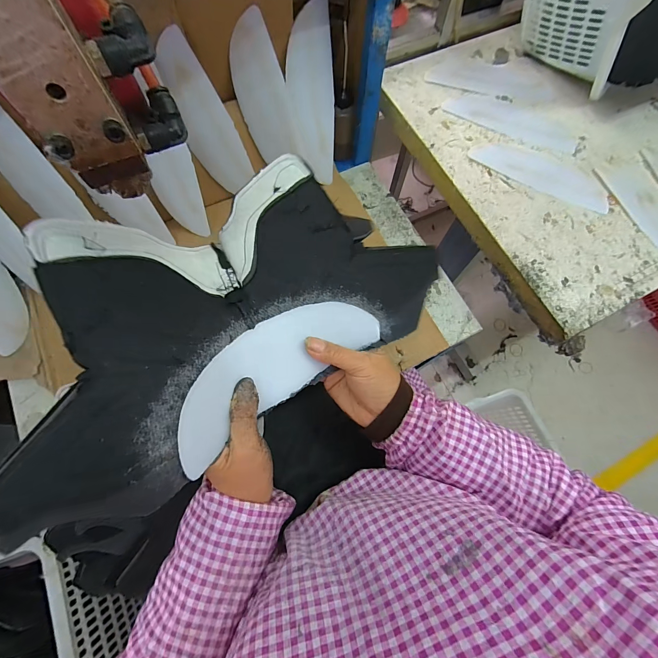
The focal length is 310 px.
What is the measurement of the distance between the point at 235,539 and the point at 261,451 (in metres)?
0.071

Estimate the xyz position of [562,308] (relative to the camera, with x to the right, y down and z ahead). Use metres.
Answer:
(0.318, -0.027, 0.423)

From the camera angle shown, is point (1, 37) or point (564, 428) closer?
point (1, 37)

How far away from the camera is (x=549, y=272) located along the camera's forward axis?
0.440 m

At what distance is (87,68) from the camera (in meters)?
0.127

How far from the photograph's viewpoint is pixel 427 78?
0.553m

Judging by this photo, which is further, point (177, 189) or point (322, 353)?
point (177, 189)

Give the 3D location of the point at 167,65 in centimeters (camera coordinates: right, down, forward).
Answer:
(-19.2, -31.1, 37.7)

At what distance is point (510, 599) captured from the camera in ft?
0.573

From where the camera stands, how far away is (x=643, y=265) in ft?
1.484

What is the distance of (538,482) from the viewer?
11.17 inches

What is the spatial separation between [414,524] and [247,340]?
0.203 meters

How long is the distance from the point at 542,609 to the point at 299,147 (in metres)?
0.577

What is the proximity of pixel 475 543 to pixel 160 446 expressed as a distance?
0.749 feet

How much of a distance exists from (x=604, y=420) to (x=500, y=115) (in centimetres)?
126.3

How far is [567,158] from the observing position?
0.511 meters

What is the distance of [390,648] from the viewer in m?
0.173

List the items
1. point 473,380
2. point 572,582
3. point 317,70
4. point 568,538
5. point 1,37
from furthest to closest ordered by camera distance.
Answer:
point 473,380, point 317,70, point 568,538, point 572,582, point 1,37

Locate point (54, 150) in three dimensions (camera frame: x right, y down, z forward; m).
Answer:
(-0.121, -0.078, 0.139)

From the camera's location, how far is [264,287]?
0.956 feet

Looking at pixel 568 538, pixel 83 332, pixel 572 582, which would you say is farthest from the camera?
pixel 568 538

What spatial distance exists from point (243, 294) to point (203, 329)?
5.0 centimetres
